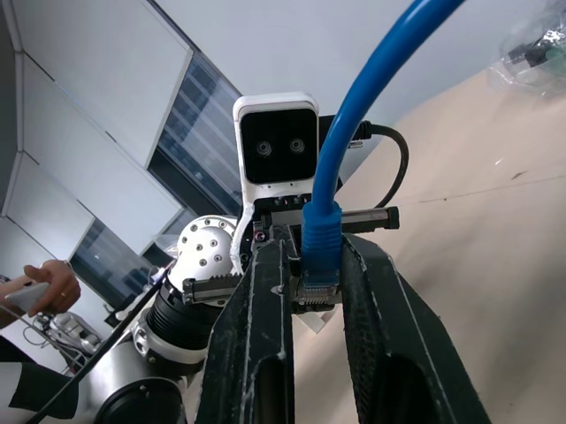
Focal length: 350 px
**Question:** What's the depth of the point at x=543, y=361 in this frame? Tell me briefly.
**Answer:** The point at x=543, y=361 sits 7.2 in from the camera.

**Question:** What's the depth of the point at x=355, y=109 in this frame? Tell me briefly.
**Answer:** The point at x=355, y=109 sits 2.7 in from the camera.

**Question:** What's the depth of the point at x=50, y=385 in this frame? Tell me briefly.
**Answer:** The point at x=50, y=385 sits 10.6 in from the camera.

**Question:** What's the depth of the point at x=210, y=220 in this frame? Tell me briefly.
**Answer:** The point at x=210, y=220 sits 10.6 in from the camera.

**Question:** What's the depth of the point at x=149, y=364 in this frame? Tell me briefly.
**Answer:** The point at x=149, y=364 sits 10.8 in from the camera.

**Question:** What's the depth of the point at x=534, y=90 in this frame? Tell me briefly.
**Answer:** The point at x=534, y=90 sits 17.3 in from the camera.

